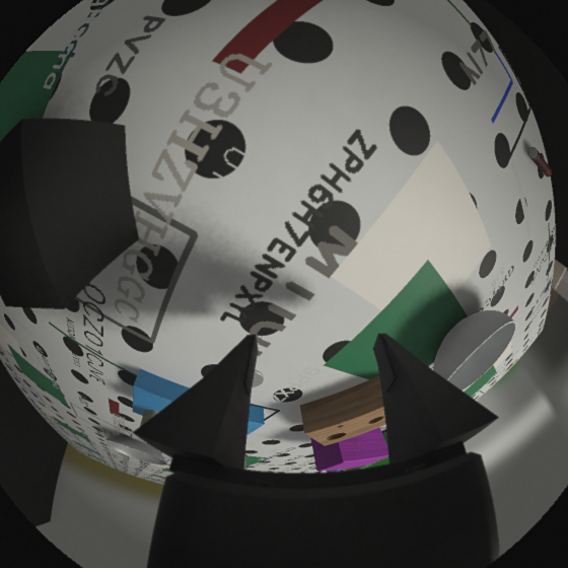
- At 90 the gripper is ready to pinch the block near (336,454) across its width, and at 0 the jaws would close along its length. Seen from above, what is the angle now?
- 39°
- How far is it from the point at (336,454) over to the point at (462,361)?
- 16.2 centimeters
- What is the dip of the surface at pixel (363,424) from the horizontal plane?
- 1°
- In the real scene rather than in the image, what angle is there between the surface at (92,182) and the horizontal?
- 90°
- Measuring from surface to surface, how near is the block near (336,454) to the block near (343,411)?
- 1.6 centimeters
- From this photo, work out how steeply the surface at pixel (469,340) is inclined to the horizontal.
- 80°
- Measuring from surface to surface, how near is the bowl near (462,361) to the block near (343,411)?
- 3.3 centimeters
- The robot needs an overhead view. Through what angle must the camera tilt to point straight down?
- 32°
